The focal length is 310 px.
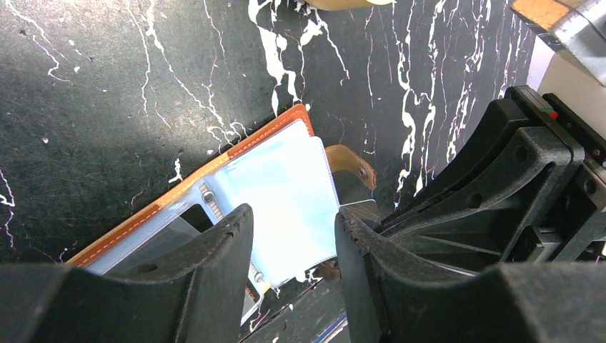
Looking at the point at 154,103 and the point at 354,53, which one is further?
the point at 354,53

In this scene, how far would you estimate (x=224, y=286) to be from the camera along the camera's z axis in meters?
0.090

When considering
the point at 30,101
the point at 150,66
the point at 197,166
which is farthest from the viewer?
the point at 197,166

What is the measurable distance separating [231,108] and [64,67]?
0.239ft

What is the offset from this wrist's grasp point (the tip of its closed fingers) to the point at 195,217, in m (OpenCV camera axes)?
(-0.049, 0.004, 0.007)

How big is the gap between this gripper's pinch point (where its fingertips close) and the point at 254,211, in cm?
3.9

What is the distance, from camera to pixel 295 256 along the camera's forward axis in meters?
0.202

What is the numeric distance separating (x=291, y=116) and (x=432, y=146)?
0.702 feet

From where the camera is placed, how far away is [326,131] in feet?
0.716

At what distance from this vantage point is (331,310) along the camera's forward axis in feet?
0.946

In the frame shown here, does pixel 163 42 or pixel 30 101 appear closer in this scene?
pixel 30 101

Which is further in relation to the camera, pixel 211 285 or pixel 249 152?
pixel 249 152

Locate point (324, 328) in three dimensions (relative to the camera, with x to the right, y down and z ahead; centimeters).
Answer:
(2.5, 14.4, 28.8)

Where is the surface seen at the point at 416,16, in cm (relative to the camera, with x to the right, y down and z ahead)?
(9.9, -13.2, 25.6)

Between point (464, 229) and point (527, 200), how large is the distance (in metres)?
0.043

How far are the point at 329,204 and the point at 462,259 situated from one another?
0.091m

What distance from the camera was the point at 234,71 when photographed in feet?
0.524

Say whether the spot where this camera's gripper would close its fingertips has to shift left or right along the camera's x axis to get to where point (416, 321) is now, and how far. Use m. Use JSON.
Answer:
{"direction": "right", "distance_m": 0.023}

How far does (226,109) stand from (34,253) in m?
0.102

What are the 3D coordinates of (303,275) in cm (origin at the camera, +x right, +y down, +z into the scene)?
(0.5, 7.9, 24.2)

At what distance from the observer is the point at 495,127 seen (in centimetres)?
15.7

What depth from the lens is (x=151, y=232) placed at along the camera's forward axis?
13.7cm

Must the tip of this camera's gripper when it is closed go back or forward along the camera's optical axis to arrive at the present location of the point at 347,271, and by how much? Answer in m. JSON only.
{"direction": "back", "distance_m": 0.043}

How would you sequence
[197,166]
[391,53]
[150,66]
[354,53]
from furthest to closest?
[391,53], [354,53], [197,166], [150,66]

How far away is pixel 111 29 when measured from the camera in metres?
0.120

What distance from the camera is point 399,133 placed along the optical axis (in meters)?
0.284

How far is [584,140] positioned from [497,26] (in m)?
0.315
